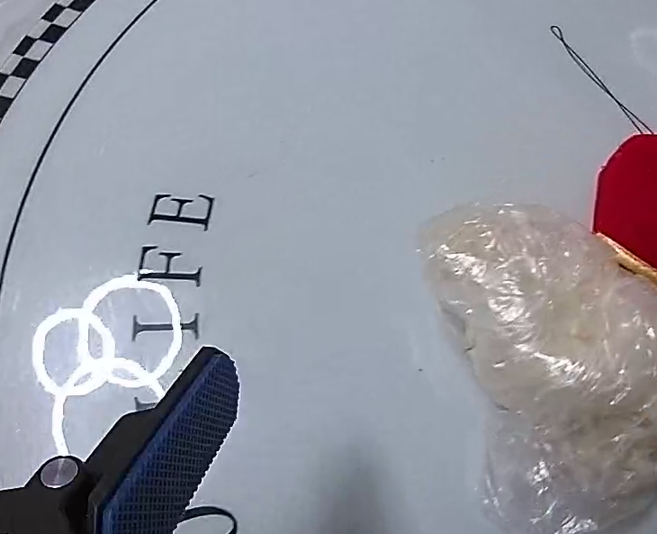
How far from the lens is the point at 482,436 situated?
0.534 ft

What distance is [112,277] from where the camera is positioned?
0.19m

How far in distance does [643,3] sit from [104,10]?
294mm

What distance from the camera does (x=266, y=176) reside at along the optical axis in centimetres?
20.2

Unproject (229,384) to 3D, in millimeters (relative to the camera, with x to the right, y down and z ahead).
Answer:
(-21, 24, 114)

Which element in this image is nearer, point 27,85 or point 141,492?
point 141,492

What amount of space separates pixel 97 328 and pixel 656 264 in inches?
7.41

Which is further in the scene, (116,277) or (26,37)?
(26,37)

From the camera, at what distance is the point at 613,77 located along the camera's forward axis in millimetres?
226

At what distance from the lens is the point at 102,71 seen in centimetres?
22.7

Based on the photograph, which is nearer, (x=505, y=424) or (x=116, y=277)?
(x=505, y=424)

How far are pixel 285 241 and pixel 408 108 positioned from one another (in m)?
0.08

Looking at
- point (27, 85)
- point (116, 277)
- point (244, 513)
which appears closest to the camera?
point (244, 513)

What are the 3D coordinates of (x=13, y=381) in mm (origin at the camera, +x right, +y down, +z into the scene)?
(-113, 41, 170)

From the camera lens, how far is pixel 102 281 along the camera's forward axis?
0.609ft

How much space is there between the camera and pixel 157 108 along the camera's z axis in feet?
0.71

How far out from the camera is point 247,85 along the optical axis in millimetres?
221

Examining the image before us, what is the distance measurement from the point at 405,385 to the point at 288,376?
0.04m

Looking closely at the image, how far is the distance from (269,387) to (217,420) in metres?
0.06

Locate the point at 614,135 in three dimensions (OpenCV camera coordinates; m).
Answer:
(0.121, -0.056, 0.211)

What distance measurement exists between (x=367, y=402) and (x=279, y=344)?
33 millimetres

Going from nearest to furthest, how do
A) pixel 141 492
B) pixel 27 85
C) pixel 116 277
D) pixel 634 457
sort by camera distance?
1. pixel 141 492
2. pixel 634 457
3. pixel 116 277
4. pixel 27 85

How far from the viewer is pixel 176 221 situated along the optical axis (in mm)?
195
